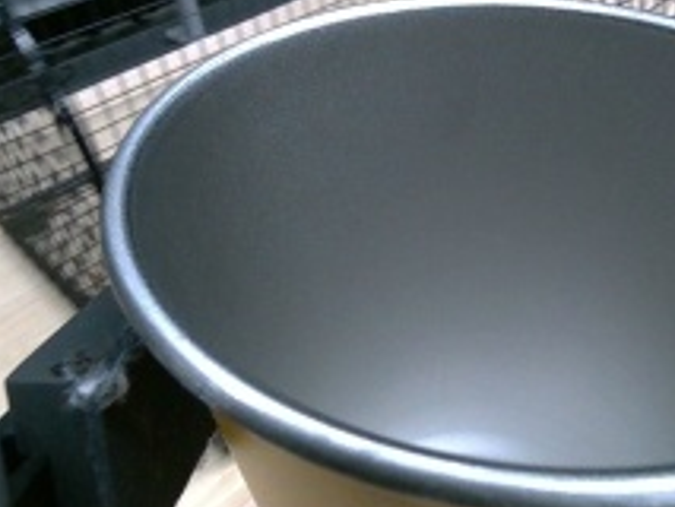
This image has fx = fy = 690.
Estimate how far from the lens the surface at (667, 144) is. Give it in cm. approx. 8.6 cm
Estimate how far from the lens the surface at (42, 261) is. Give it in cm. approx. 32.4 cm
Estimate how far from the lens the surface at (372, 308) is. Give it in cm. approx. 11.4 cm
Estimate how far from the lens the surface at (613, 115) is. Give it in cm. approx. 9.0 cm
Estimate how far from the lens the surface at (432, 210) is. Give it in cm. approx. 10.5 cm
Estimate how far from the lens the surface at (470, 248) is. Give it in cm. approx. 11.1 cm
